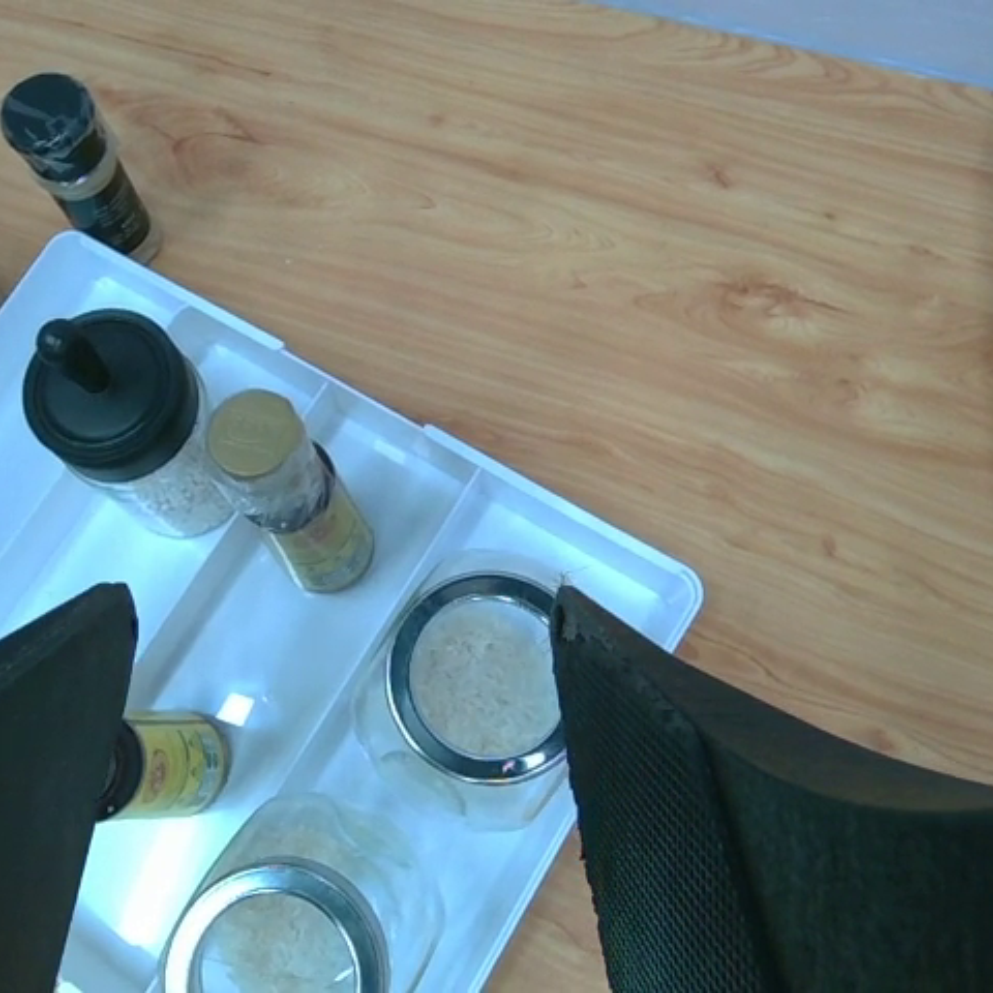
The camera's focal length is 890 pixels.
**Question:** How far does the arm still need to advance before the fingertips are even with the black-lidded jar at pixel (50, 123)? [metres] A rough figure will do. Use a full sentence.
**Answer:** Ignoring sideways offset, the black-lidded jar at pixel (50, 123) is ahead of the fingertips along the gripper's pointing direction by 0.28 metres.

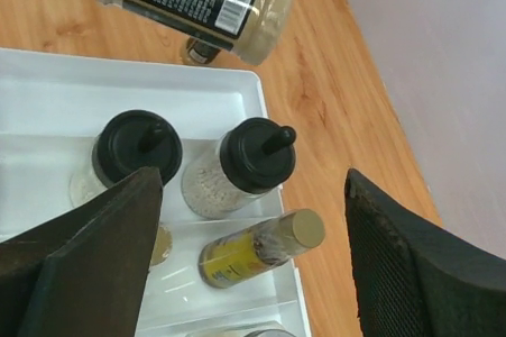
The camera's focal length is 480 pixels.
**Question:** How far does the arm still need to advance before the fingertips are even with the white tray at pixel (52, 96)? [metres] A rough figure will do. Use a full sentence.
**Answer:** Ignoring sideways offset, the white tray at pixel (52, 96) is ahead of the fingertips along the gripper's pointing direction by 0.22 metres.

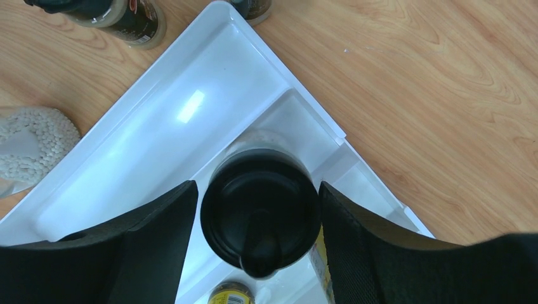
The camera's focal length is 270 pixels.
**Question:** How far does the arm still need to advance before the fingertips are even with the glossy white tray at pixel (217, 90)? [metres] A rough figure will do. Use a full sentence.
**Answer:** Ignoring sideways offset, the glossy white tray at pixel (217, 90) is ahead of the fingertips along the gripper's pointing direction by 0.11 metres.

